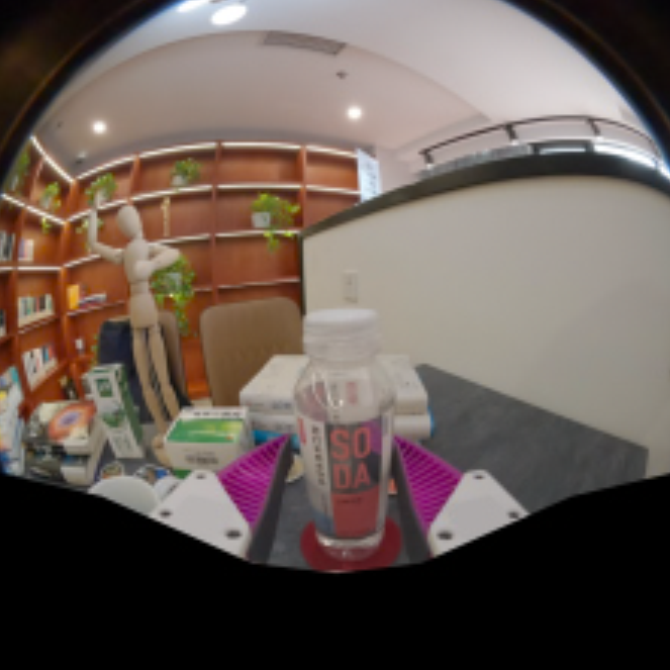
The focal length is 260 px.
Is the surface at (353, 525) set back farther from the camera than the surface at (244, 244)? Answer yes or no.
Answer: No
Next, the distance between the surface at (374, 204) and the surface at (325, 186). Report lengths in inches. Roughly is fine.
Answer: 72
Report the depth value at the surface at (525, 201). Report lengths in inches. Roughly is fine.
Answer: 12
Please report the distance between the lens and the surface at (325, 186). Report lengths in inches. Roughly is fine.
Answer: 86
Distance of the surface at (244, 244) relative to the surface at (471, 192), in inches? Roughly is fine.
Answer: 84
